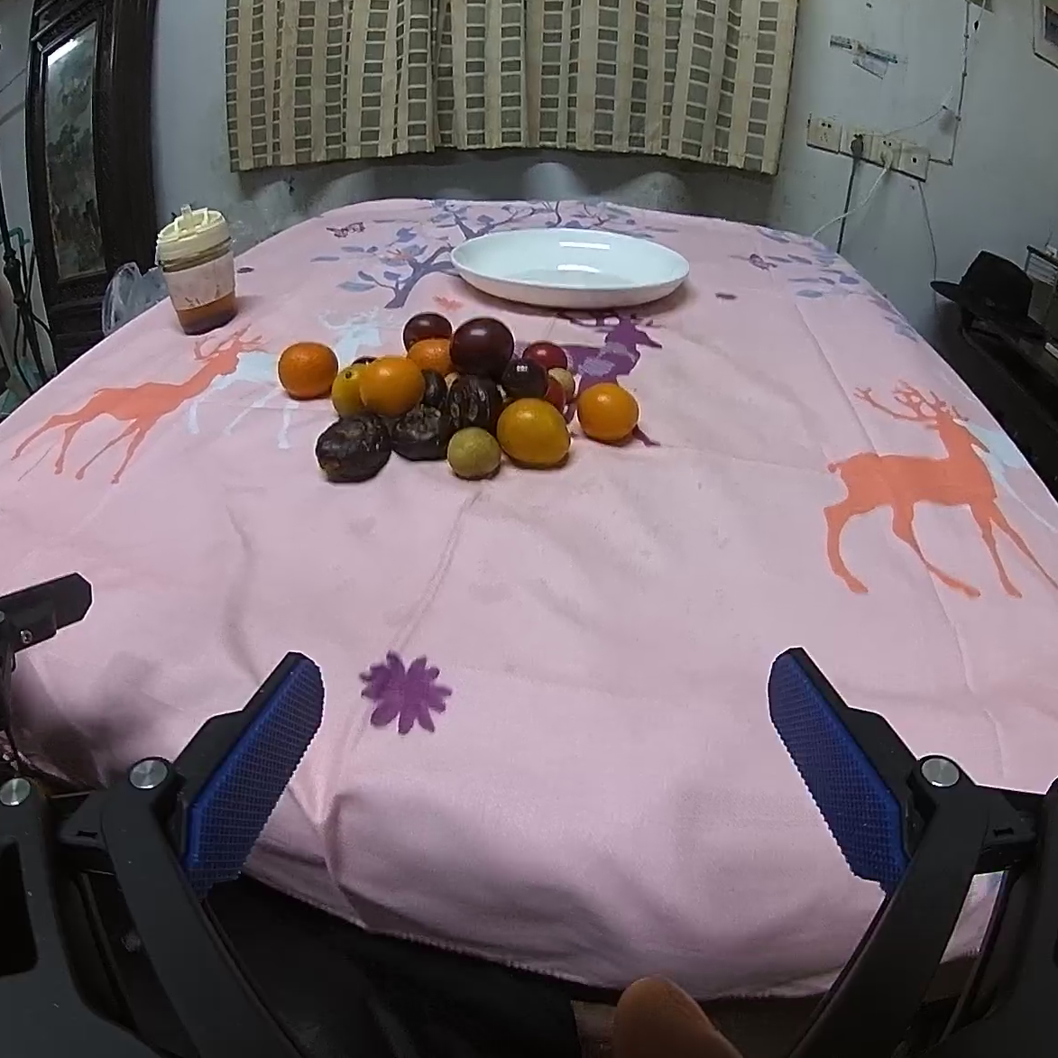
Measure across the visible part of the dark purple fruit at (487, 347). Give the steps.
True size: about 4.0 cm
Opposite edges: (451, 341), (513, 352)
Size in pixels = sqrt((513 - 451)^2 + (352 - 341)^2) = 63 px
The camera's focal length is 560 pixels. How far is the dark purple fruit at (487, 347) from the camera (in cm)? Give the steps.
Depth = focal length * true size / size in pixels = 560 * 4.0 / 63 = 35.6 cm
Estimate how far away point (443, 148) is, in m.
1.093
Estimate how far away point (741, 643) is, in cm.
21.7
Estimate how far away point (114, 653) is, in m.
0.180
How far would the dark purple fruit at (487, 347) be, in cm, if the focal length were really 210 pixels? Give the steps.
Depth = focal length * true size / size in pixels = 210 * 4.0 / 63 = 13.3 cm
